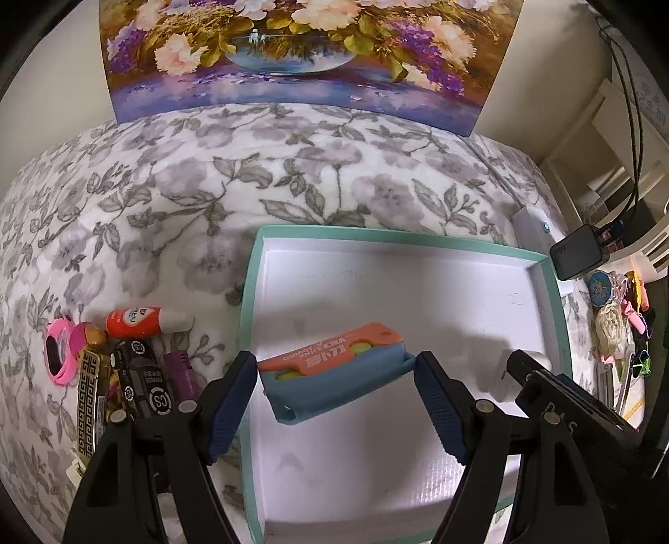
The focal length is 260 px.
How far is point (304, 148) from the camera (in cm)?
24.8
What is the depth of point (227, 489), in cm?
13.0
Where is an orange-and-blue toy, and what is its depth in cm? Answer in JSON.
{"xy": [310, 380], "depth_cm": 9.6}
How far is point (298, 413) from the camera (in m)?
0.09
